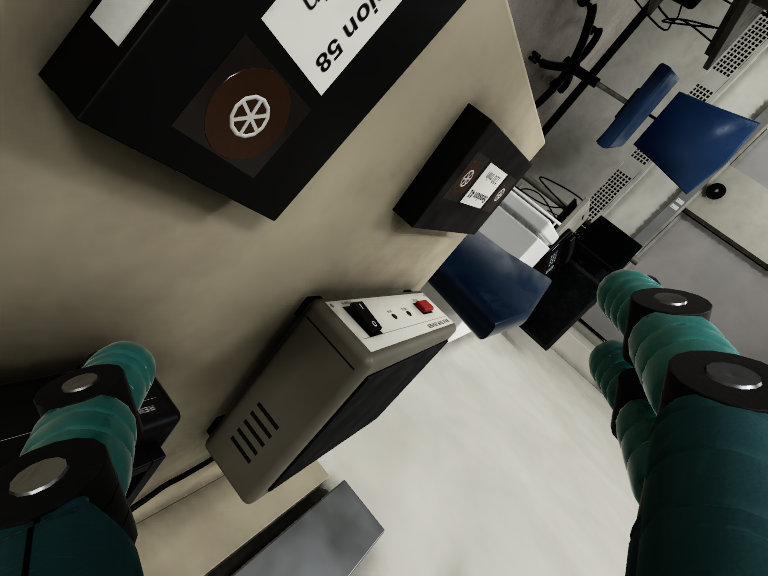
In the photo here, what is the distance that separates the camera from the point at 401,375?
0.468m

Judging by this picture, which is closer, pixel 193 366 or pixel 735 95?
pixel 193 366

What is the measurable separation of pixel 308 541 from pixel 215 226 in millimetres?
500

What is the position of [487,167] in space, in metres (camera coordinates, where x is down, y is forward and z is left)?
(-0.109, 0.380, -0.094)

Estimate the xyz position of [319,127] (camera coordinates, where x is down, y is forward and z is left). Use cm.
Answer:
(-7.2, 18.9, 2.9)

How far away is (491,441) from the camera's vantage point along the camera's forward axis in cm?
124.1

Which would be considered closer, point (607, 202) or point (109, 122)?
point (109, 122)

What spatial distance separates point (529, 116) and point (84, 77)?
1.361 feet

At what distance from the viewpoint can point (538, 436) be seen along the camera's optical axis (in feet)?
4.984

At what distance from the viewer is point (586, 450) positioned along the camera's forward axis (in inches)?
68.76

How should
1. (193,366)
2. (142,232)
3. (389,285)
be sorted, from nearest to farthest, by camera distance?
(142,232)
(193,366)
(389,285)

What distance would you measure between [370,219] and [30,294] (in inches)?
8.94

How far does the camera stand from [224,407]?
41.1 cm

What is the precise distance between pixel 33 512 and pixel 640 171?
372.9 cm

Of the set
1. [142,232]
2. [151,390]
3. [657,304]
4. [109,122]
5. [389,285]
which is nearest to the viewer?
[657,304]

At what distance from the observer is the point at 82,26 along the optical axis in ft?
0.400

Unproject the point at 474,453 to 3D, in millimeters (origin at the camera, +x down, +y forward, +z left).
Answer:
(440, 1119, -241)

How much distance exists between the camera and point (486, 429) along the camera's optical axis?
4.212 ft

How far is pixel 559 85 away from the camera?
261.2 centimetres

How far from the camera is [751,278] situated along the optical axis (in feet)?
10.130

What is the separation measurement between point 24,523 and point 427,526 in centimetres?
84.2

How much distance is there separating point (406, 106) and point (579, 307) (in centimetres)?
224.5

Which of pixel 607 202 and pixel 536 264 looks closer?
pixel 536 264
